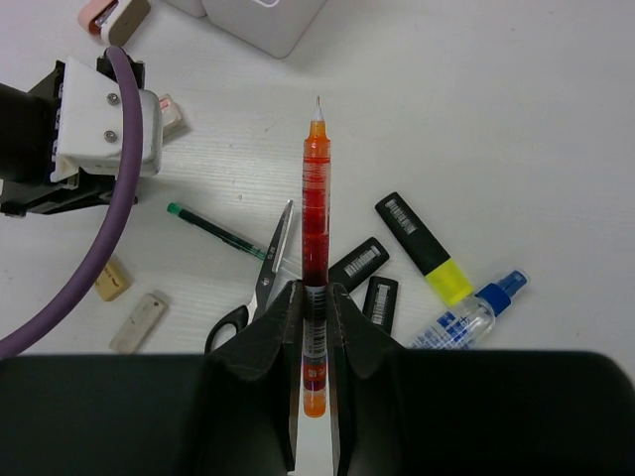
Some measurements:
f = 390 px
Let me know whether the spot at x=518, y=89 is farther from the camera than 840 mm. No
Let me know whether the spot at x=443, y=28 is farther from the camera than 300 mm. Yes
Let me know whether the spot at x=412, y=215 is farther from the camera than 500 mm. No
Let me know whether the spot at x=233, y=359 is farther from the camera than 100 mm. No
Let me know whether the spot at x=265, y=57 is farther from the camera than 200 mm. Yes
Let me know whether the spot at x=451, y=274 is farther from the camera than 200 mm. Yes
